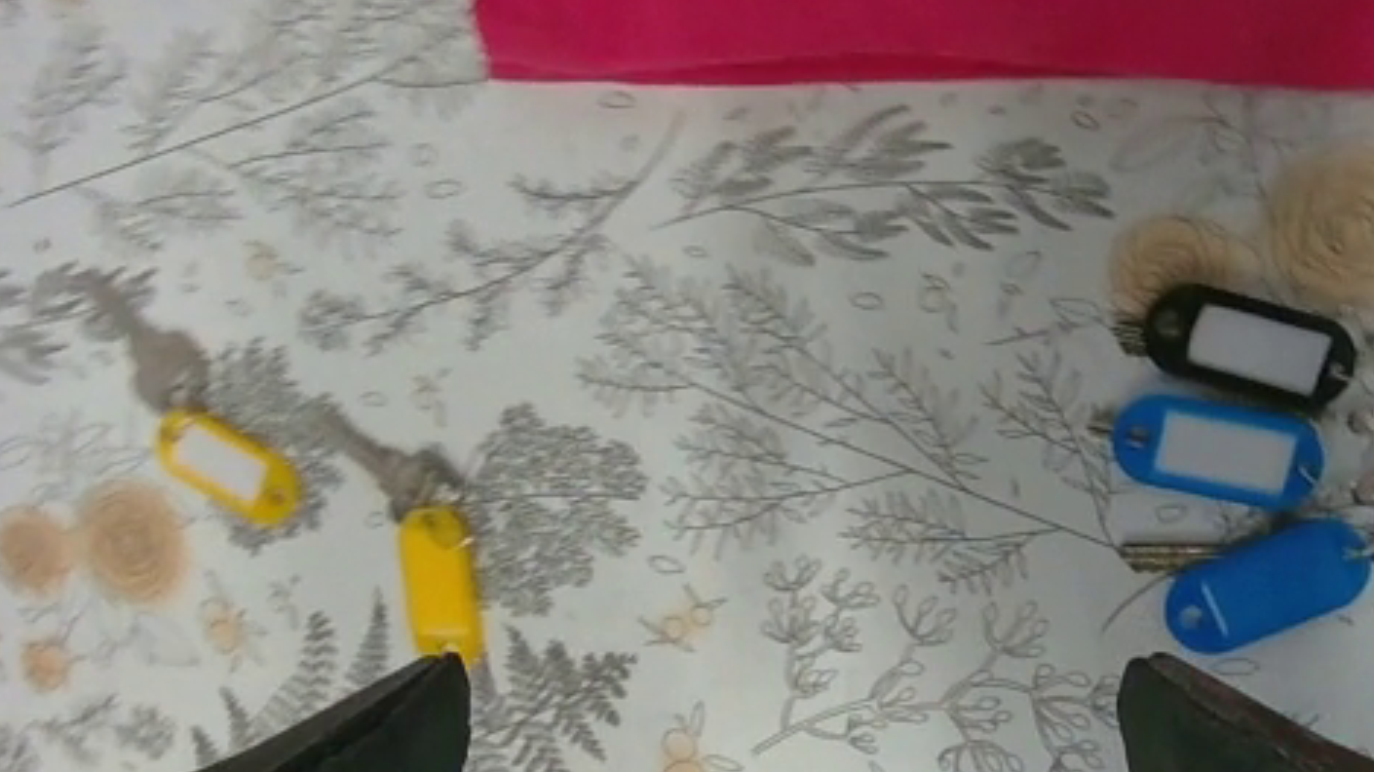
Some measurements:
Compared with the blue key at pixel x=1173, y=443, which side is the yellow key at pixel x=203, y=451 on in the image, left or right? Answer: left
Do you think the blue key at pixel x=1173, y=443 is too wide for the gripper fingers if they open to 50mm? Write 1 for yes and 0 for no. Answer: 0
